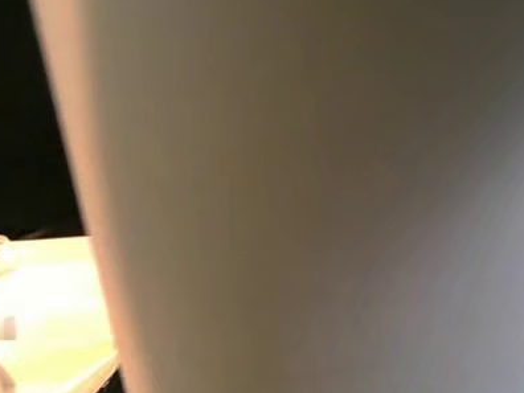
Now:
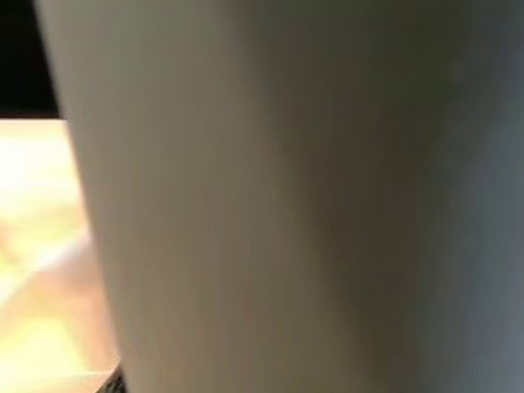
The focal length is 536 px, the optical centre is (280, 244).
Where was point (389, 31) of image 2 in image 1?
out of view
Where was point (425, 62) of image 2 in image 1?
out of view
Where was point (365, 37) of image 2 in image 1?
out of view
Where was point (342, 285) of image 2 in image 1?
out of view
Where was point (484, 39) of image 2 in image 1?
out of view
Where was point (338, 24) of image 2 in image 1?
out of view
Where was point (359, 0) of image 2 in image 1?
out of view
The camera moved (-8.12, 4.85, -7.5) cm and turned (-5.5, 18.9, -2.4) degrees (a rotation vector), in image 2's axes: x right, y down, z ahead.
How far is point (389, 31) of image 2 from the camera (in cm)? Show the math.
Match in image 1: out of view, so can't triangulate
Depth by eye ≈ 6.1 cm
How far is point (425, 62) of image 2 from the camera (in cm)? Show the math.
Match in image 1: out of view, so can't triangulate
Depth by eye ≈ 6.0 cm
